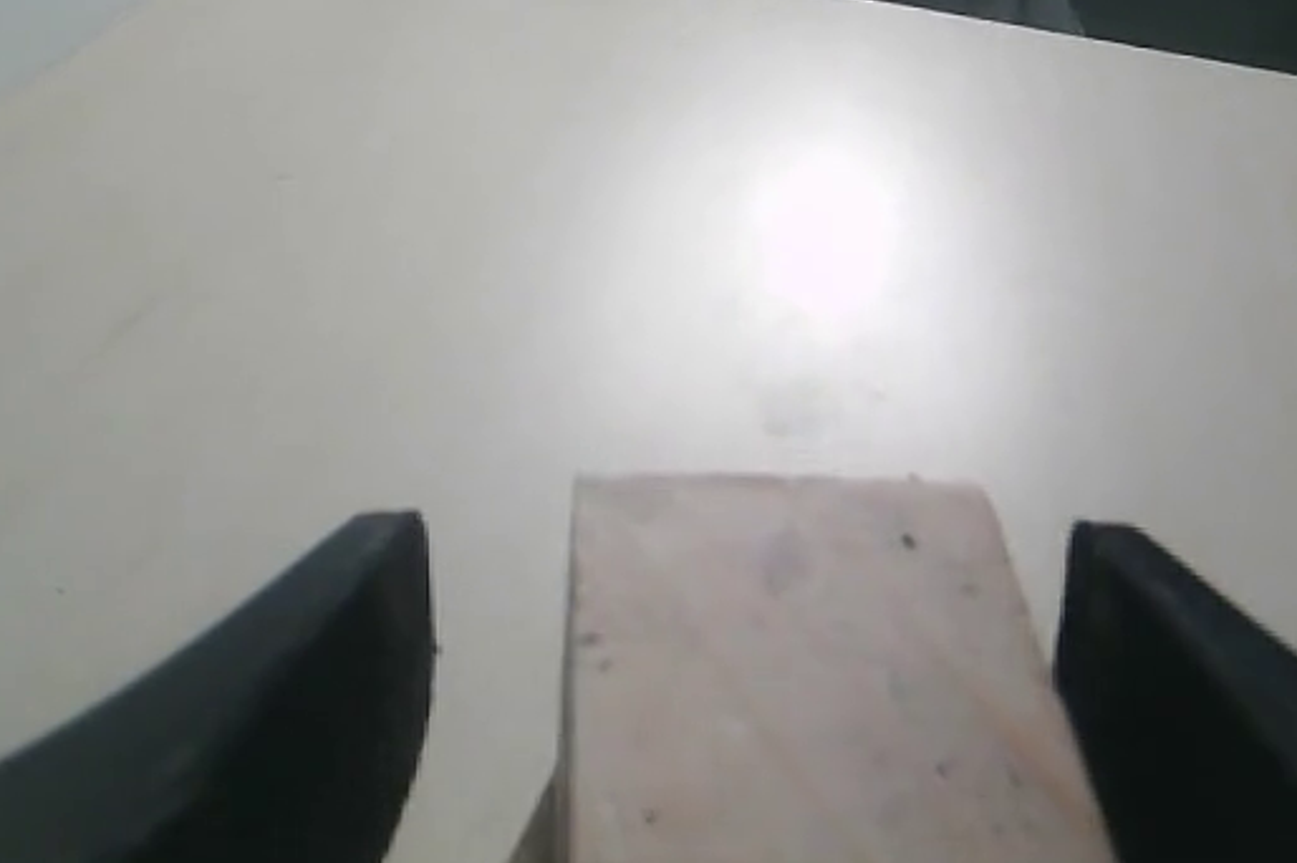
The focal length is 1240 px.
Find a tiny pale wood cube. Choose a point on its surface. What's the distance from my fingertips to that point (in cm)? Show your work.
Where the fingertips would meet: pixel (764, 608), depth ≈ 12.0 cm
Tiny pale wood cube: pixel (816, 738), depth ≈ 9.0 cm
Ahead = object depth - fingertip depth = 9.0 - 12.0 = -3.0 cm
Right of the fingertips ≈ 0.3 cm
Down from the fingertips ≈ 0.1 cm
Straight-line distance = √(ahead² + right² + down²) = √((-3.0)² + 0.3² + 0.1²) = 3.0 cm
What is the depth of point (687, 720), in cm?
9.0
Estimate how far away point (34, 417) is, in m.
0.42
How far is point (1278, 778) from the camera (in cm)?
7.8
